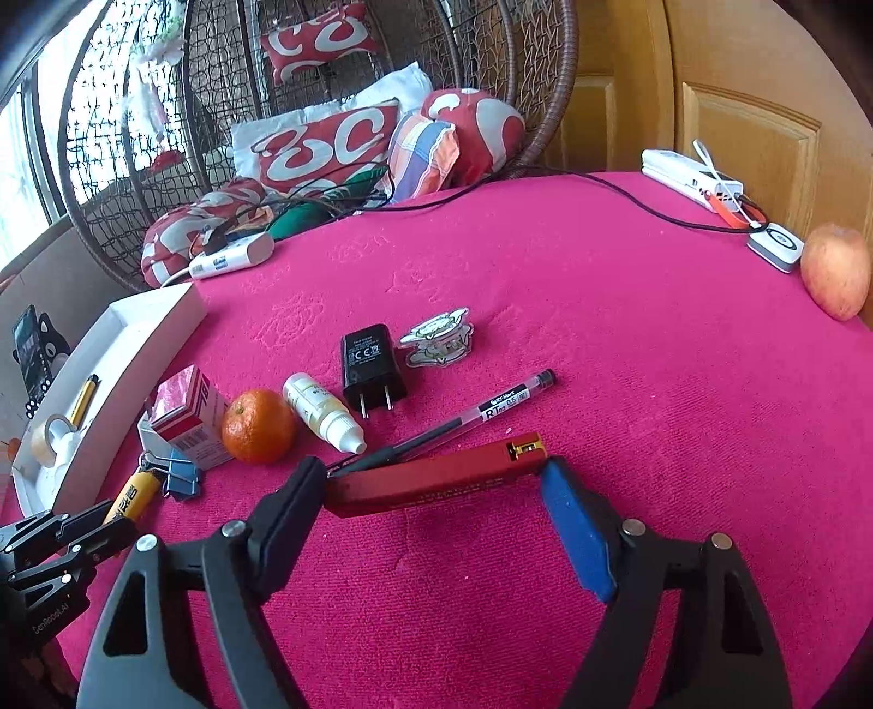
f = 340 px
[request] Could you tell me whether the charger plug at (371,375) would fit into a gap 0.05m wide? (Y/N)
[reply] Y
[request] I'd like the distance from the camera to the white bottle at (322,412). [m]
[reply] It's about 0.152m away.
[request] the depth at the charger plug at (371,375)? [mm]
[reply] About 160mm.
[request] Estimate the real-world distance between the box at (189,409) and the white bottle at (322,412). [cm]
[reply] Looks like 7.1cm.
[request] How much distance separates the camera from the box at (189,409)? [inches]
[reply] Looks like 5.3in.
